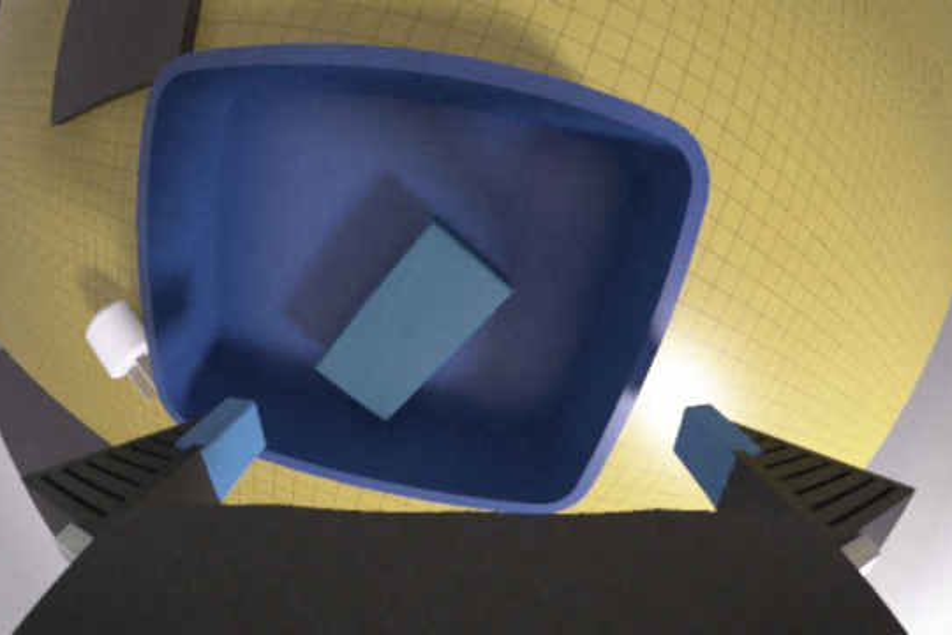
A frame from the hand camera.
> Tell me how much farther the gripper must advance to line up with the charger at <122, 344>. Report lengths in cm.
~3.0 centimeters
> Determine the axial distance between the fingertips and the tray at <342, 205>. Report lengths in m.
~0.043 meters
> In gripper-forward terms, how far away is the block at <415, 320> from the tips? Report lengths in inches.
~1.1 inches
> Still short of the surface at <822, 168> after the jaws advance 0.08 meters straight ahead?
No
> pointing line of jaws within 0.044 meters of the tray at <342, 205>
No
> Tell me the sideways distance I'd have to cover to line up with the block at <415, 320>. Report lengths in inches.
Left by 0.6 inches
